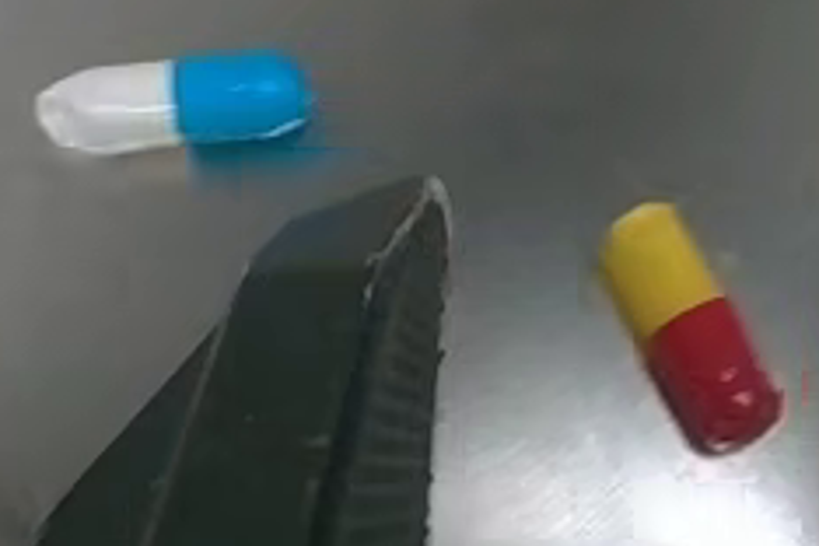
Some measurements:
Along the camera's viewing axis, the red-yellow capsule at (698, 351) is 4 in out.
